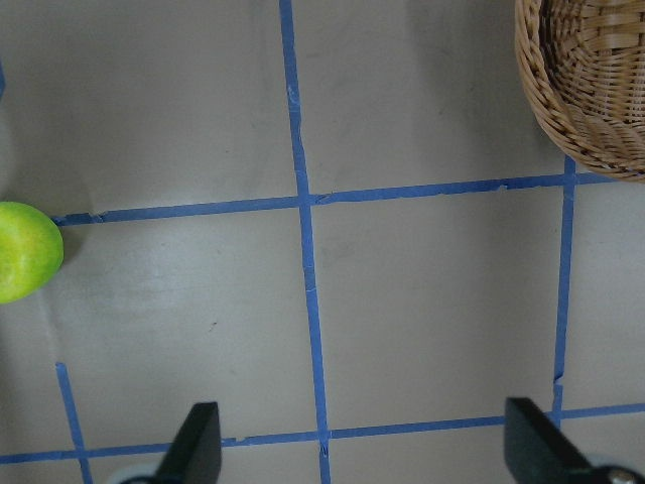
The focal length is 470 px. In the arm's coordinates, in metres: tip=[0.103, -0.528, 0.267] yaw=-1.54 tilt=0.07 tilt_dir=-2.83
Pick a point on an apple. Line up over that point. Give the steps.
Apple: at (30, 237)
Going straight down, the gripper lands at: (332, 254)
Offset right in the picture ≈ -0.236 m
Offset up in the picture ≈ 0.032 m
Picture right, in the arm's axes = (cos(yaw), sin(yaw)) = (cos(-1.54), sin(-1.54)) = (0.031, -1.000)
Picture up, in the arm's axes = (-sin(yaw), cos(yaw)) = (1.000, 0.031)
Move = offset right × picture right + offset up × picture up = -0.236 × (0.031, -1.000) + 0.032 × (1.000, 0.031) = (0.025, 0.237) m
New position = tip + move = (0.103, -0.528) + (0.025, 0.237) = (0.128, -0.291) m
Distance to move = √(0.025² + 0.237²) = 0.238 m
Lined up to begin with (within 0.02 m)? 0.238 ≥ 0.02, so no
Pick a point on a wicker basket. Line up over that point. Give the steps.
Wicker basket: at (578, 47)
Going straight down, the gripper lands at: (332, 254)
Offset right in the picture ≈ 0.203 m
Offset up in the picture ≈ 0.169 m
Picture right, in the arm's axes = (cos(yaw), sin(yaw)) = (cos(-1.54), sin(-1.54)) = (0.031, -1.000)
Picture up, in the arm's axes = (-sin(yaw), cos(yaw)) = (1.000, 0.031)
Move = offset right × picture right + offset up × picture up = 0.203 × (0.031, -1.000) + 0.169 × (1.000, 0.031) = (0.175, -0.198) m
New position = tip + move = (0.103, -0.528) + (0.175, -0.198) = (0.278, -0.726) m
Distance to move = √(0.175² + (-0.198)²) = 0.264 m
Lined up to begin with (within 0.02 m)? 0.264 ≥ 0.02, so no
